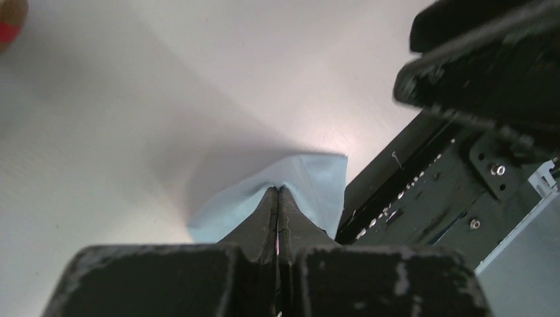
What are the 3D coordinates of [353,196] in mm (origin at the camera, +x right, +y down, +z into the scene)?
(65, 32, 258)

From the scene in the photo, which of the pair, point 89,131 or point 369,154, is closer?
point 89,131

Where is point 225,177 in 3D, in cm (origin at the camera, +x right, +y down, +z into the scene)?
(-4.3, 1.2, 21.6)

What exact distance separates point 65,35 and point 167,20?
0.064 meters

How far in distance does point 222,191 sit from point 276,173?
4.3cm

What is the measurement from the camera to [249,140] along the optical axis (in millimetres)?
215

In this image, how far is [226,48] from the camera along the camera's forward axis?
200 millimetres

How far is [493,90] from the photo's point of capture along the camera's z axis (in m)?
0.074

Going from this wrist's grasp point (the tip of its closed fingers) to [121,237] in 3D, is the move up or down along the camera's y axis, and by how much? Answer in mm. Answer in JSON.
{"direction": "down", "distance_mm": 39}

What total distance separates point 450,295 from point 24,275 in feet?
0.886

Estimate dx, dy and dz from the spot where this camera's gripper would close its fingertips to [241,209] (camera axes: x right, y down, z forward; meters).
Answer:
(-0.030, 0.021, 0.076)

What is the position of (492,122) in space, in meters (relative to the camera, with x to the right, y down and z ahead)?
(0.060, -0.011, 0.080)

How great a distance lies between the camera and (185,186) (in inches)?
8.32

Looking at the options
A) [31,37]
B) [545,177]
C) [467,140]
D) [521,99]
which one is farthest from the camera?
[545,177]

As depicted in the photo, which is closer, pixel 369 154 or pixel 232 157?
pixel 232 157

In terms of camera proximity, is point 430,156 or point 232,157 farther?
point 430,156

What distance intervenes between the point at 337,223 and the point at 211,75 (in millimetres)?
158

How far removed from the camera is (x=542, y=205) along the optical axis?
0.920 ft

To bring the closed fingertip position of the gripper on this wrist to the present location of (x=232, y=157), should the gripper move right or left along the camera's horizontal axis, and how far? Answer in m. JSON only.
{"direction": "left", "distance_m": 0.035}

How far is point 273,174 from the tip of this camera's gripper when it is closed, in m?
0.074

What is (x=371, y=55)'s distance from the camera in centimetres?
22.3

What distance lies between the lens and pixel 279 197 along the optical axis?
126 millimetres

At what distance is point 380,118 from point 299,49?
0.282ft

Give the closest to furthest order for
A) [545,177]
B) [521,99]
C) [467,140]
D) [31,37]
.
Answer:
[521,99]
[31,37]
[467,140]
[545,177]

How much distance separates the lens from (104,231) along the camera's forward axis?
20.5 cm

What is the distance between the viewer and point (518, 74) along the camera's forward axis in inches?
2.71

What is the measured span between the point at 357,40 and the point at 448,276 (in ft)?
0.716
